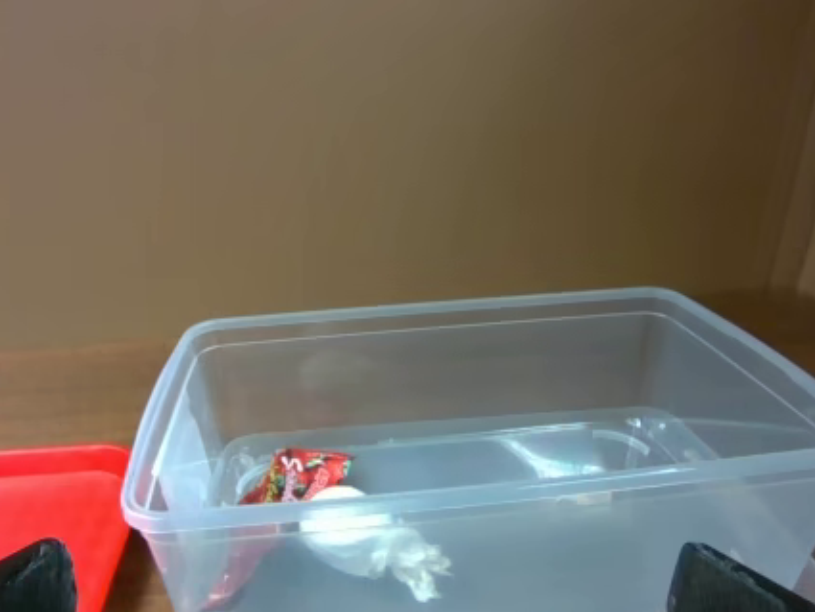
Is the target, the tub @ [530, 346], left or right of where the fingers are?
right

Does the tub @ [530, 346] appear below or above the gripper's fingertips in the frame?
above

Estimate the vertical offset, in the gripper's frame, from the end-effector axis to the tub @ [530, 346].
down by 9.9 cm

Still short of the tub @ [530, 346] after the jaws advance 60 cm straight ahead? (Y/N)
N

